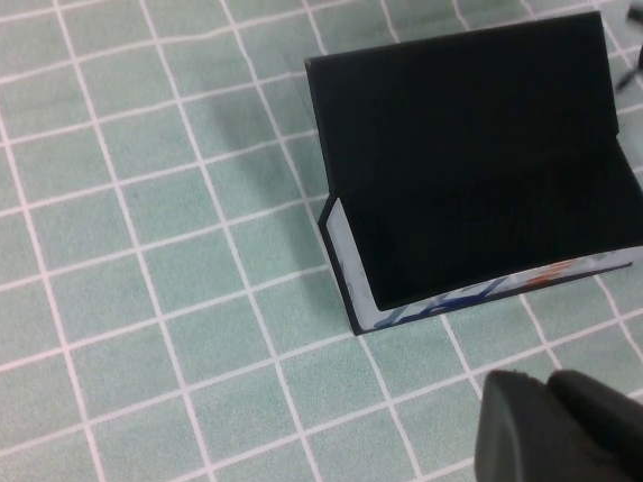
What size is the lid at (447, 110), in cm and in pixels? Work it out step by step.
Physical size: about 16.2 cm
Edges: (318, 132), (611, 83)
Size in pixels = sqrt((611 - 318)^2 + (132 - 83)^2) = 297 px
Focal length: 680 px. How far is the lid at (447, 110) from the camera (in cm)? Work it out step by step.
Distance = focal length * physical size / size in pixels = 680 * 16.2 / 297 = 37.1 cm
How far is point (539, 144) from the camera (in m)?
0.356
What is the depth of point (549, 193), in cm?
35.2
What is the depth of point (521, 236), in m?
0.343
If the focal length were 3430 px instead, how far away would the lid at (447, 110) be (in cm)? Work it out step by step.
Distance = focal length * physical size / size in pixels = 3430 * 16.2 / 297 = 187.1 cm
